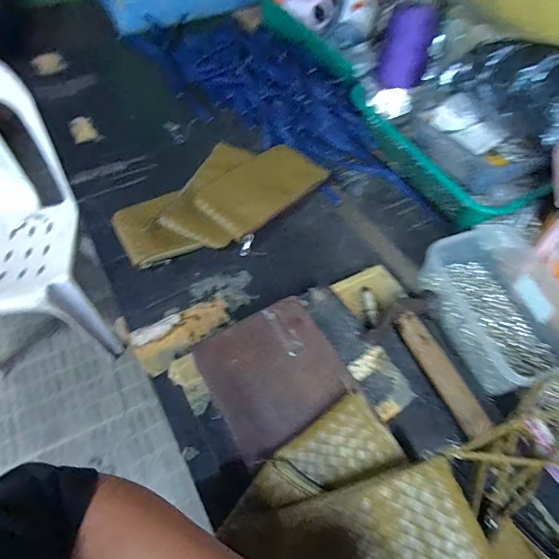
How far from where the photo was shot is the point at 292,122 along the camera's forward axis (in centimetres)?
67.4

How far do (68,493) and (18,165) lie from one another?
1.15 meters

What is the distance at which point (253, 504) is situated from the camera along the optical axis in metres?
0.32

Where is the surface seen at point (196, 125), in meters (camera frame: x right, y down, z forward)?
(-0.154, -0.284, 0.714)

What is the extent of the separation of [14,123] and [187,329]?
90.0cm

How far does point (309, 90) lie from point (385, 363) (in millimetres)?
478

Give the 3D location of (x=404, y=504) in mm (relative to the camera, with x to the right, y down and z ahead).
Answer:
(104, 187, 320)

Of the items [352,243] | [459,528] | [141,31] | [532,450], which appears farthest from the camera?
[141,31]

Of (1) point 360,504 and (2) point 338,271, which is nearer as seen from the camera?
(1) point 360,504

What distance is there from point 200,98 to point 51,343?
102.4cm

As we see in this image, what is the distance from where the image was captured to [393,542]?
310 millimetres

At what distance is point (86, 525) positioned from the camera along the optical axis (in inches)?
8.63

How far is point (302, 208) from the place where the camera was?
60.8 centimetres

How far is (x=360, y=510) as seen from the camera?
31.6 centimetres

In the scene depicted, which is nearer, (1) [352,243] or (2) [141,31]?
(1) [352,243]

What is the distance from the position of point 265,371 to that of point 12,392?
1.22 m

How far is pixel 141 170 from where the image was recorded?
66.3cm

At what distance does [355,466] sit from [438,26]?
0.64 meters

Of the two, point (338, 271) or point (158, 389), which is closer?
point (158, 389)

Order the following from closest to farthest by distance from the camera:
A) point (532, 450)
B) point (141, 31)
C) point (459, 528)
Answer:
point (459, 528) < point (532, 450) < point (141, 31)

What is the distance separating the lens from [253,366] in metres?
0.41

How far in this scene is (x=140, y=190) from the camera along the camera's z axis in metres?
0.66

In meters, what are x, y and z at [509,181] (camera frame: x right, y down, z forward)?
(0.343, -0.145, 0.573)
